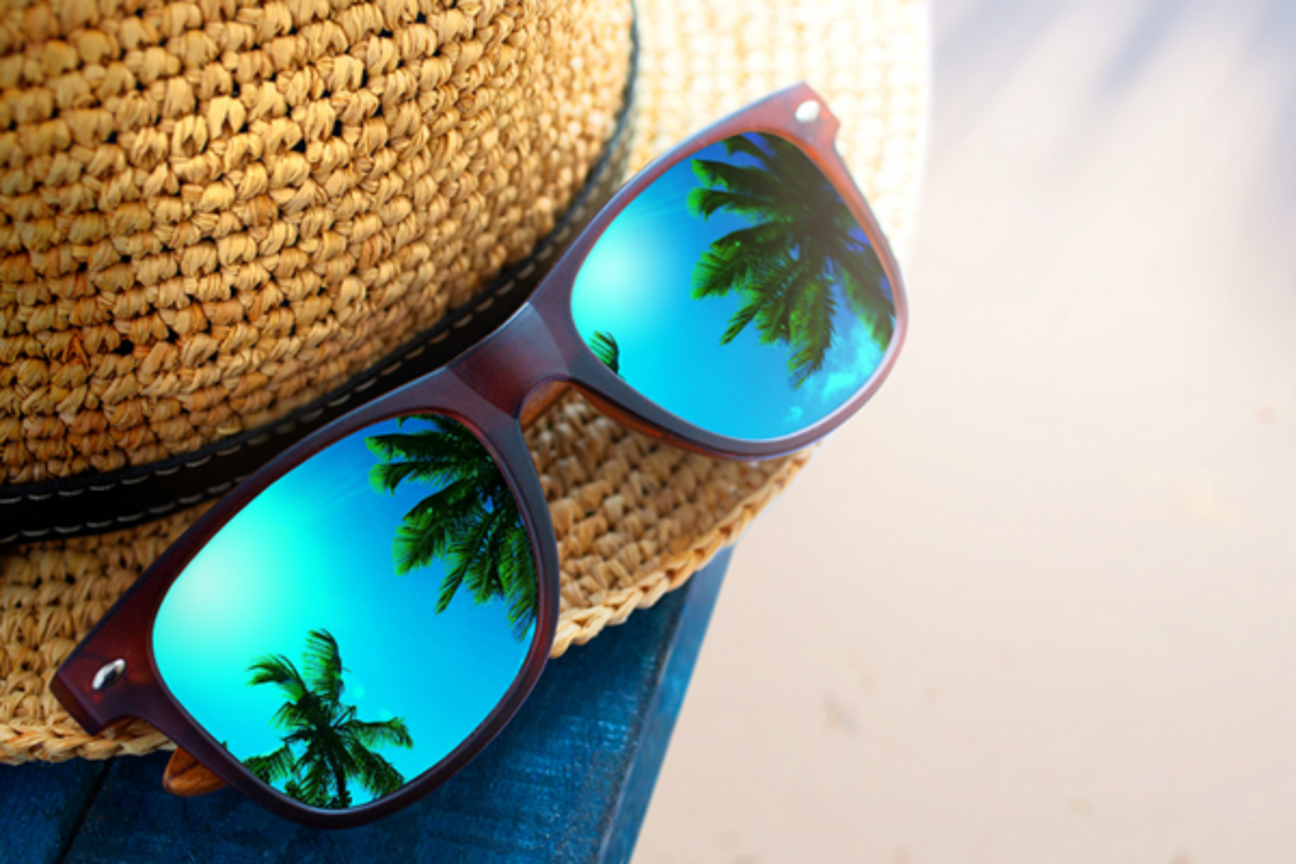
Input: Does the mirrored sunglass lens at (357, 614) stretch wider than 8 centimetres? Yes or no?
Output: No.
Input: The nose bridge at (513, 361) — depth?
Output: Somewhere near 20.2 centimetres.
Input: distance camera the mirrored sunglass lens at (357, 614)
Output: I'd say 19.5 centimetres.
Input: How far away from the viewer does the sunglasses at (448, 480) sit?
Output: Maybe 20.1 centimetres.
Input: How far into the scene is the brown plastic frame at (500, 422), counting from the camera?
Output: Its depth is about 20.1 centimetres.
